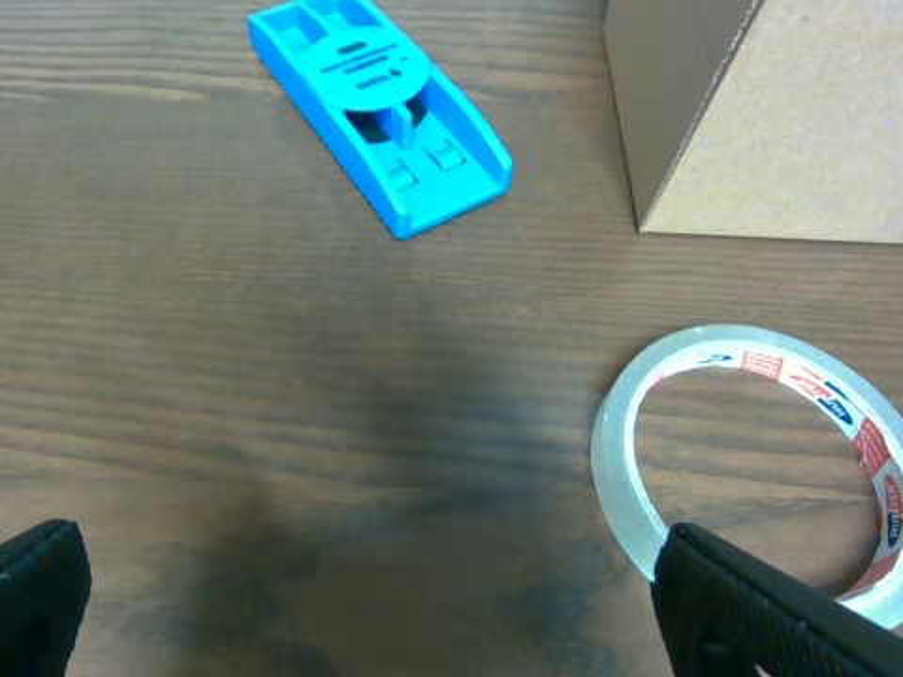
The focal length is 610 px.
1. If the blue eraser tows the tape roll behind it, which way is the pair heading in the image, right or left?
Left
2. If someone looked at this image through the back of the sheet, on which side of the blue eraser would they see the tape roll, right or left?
Left
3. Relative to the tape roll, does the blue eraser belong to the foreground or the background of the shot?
The background
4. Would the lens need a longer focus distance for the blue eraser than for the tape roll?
Yes
